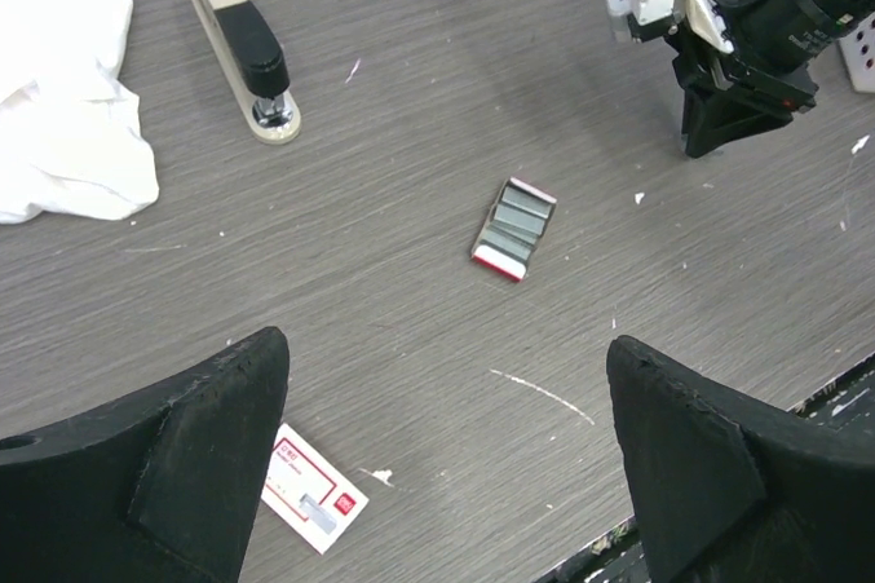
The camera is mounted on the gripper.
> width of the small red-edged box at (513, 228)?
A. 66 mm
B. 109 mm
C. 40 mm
C. 40 mm
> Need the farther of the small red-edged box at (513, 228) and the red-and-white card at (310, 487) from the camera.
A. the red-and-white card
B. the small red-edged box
B. the small red-edged box
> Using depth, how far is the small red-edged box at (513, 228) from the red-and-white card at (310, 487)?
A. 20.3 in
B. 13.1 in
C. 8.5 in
C. 8.5 in
